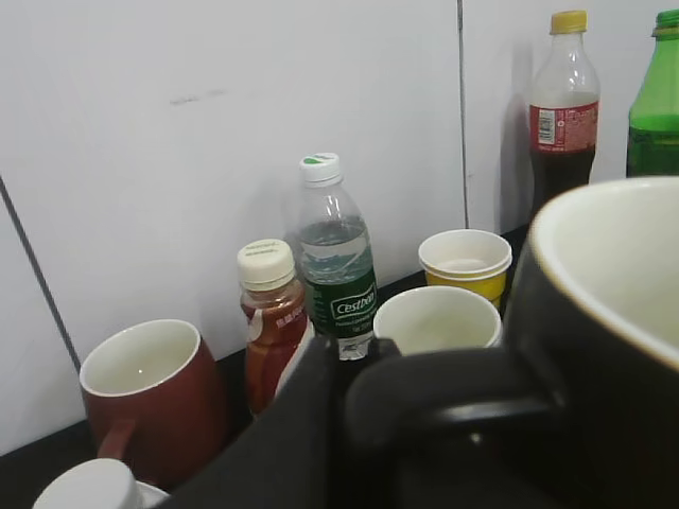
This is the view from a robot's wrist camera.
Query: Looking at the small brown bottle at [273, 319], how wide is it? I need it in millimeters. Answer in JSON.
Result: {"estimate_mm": 33}
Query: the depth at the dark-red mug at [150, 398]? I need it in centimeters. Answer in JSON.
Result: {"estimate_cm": 31.1}
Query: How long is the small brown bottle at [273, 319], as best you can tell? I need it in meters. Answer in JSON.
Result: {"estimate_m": 0.079}
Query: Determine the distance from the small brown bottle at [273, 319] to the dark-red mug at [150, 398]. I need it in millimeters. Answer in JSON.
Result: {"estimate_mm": 95}
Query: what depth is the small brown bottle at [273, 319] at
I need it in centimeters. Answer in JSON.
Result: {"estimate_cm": 28.5}
